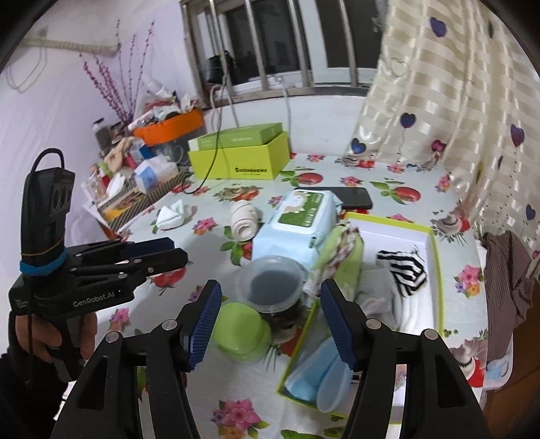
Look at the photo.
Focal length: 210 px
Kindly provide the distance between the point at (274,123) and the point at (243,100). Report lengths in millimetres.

172 millimetres.

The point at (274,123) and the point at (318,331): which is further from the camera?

The point at (274,123).

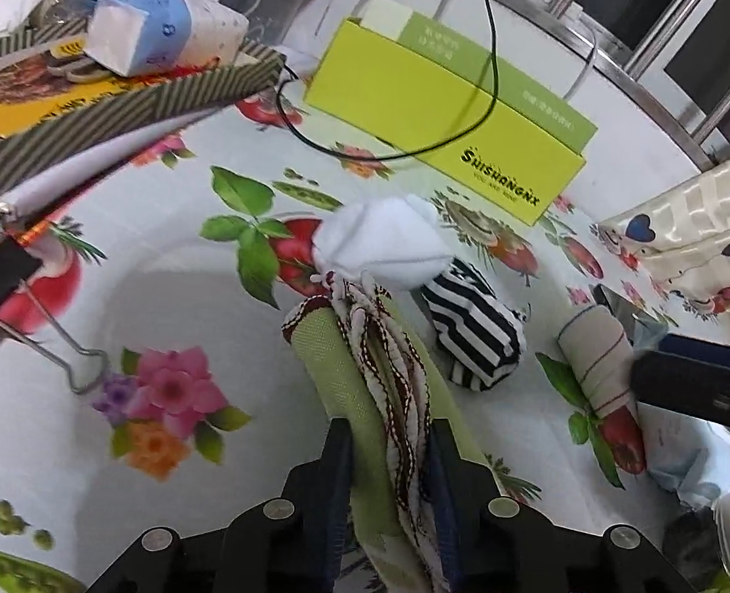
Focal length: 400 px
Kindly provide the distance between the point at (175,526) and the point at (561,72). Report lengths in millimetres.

601 millimetres.

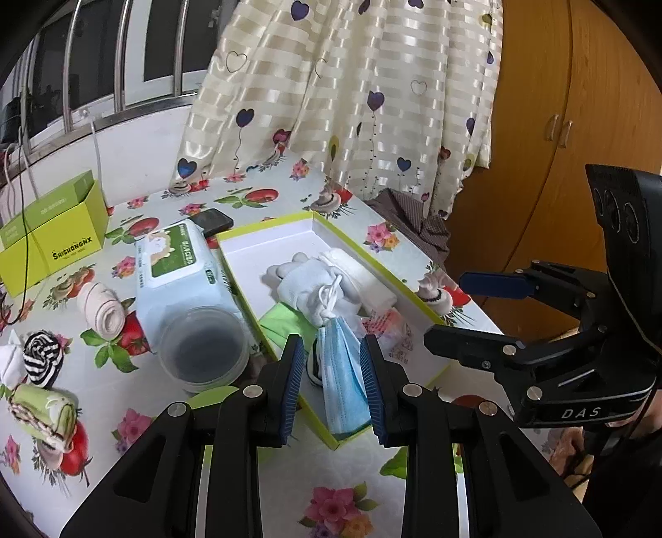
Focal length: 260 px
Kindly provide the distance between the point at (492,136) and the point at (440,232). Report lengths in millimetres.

491 millimetres.

